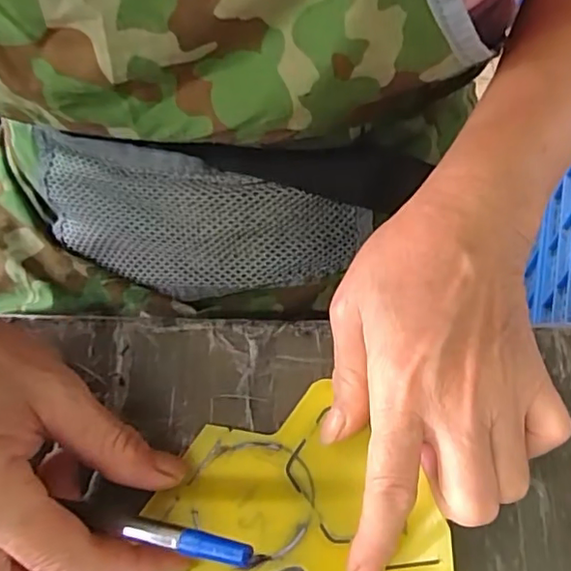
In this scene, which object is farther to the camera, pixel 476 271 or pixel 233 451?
pixel 233 451

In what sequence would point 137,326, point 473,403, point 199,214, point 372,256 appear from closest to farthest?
point 473,403
point 372,256
point 137,326
point 199,214

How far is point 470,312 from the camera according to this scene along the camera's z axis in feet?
0.663

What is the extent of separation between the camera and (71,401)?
214mm

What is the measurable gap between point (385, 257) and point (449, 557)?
11.9cm

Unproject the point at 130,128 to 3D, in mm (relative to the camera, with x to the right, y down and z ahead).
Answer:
(-57, -58, 242)

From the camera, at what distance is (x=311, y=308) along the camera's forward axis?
0.318 meters

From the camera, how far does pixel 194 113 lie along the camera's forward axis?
0.233m

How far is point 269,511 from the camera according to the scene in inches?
8.77

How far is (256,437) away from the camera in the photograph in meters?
0.238

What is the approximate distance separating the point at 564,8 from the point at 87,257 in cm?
27.2

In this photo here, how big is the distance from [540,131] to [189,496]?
0.208 meters

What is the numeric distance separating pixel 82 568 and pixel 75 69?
0.165 meters

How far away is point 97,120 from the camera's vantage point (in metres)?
0.238

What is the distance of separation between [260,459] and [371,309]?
8.0cm

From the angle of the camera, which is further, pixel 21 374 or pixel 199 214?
pixel 199 214

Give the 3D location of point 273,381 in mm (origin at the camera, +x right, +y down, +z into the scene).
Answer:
(-4, 44, 250)

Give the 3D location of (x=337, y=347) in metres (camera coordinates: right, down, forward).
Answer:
(0.022, 0.026, 0.227)

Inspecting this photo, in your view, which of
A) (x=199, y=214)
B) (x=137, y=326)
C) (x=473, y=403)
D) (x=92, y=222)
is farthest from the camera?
(x=92, y=222)

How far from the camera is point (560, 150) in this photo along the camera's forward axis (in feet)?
0.767

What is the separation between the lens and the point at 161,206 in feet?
1.018

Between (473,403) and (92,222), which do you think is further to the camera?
(92,222)

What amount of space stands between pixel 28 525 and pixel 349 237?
205 millimetres
